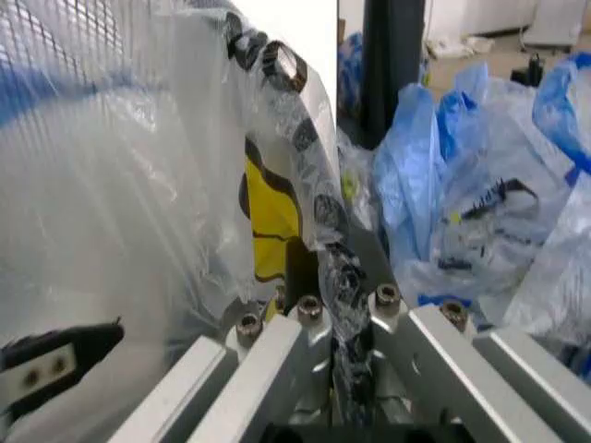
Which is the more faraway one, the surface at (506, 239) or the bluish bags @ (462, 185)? bluish bags @ (462, 185)
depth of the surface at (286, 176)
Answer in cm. 10.3
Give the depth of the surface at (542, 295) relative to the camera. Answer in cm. 40.4
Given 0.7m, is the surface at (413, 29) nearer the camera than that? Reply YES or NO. NO
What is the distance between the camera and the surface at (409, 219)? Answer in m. 0.660
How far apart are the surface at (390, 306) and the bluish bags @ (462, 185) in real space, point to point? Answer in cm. 58.1
